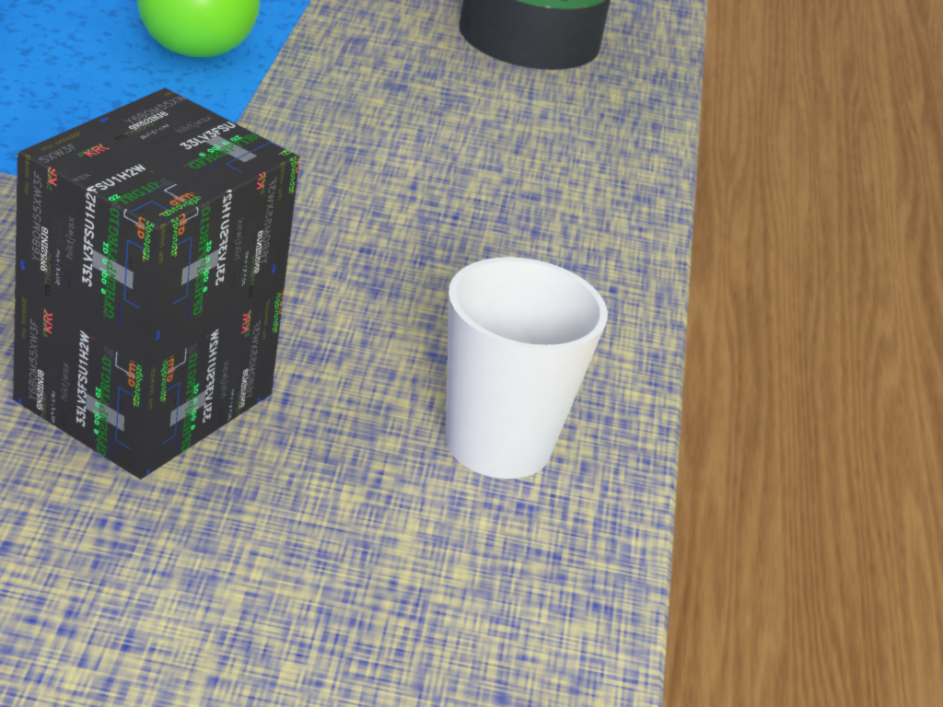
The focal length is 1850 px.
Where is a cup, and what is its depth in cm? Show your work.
Pixel: (513, 378)
Endpoints: (461, 463), (545, 263)
Apparent size = √((545 - 461)² + (463 - 263)²) = 217 px
Actual size ≈ 9.2 cm
Distance from the camera = focal length × actual size / apparent size = 1850 × 9.2 / 217 = 78.4 cm
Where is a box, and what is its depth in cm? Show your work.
Pixel: (149, 276)
Endpoints: (121, 467), (166, 89)
Apparent size = √((166 - 121)² + (467 - 89)²) = 381 px
Actual size ≈ 15.5 cm
Distance from the camera = focal length × actual size / apparent size = 1850 × 15.5 / 381 = 75.3 cm
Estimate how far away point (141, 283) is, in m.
0.69
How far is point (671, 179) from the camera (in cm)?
101.3
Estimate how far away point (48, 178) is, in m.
0.70
